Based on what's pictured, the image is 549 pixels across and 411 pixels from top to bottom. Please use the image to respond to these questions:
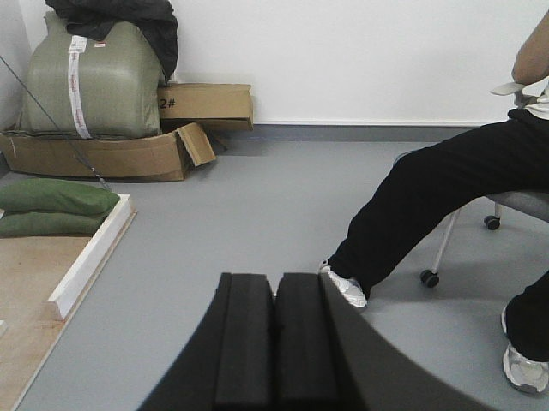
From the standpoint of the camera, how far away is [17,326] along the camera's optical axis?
1281 millimetres

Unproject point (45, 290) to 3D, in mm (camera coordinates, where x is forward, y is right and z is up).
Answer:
(1415, -750, -322)

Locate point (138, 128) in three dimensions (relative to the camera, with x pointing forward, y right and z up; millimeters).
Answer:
(1946, -614, 292)

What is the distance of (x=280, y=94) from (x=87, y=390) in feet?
5.834

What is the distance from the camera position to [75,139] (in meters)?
1.986

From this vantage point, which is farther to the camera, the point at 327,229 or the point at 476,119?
the point at 476,119

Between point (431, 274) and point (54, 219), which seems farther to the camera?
point (54, 219)

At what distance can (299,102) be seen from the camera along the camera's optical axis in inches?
96.49

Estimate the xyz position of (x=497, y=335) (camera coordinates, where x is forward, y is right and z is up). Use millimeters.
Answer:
(1264, 657, -418)

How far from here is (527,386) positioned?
42.36 inches

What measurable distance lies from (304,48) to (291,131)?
1.578ft

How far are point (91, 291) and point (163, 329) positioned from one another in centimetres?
32.3

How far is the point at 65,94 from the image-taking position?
6.245ft

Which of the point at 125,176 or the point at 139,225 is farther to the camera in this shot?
the point at 125,176

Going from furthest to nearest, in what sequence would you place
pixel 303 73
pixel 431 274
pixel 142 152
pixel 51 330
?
pixel 303 73
pixel 142 152
pixel 431 274
pixel 51 330

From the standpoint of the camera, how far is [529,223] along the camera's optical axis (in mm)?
1774

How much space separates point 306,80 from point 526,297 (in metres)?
1.603

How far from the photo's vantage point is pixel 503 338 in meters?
1.254

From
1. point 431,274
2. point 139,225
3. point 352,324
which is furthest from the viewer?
point 139,225

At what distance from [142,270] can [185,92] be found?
104.7 cm

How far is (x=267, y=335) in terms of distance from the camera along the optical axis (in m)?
0.094

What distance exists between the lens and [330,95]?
241.8cm

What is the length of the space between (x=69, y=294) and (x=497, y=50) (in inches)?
89.33
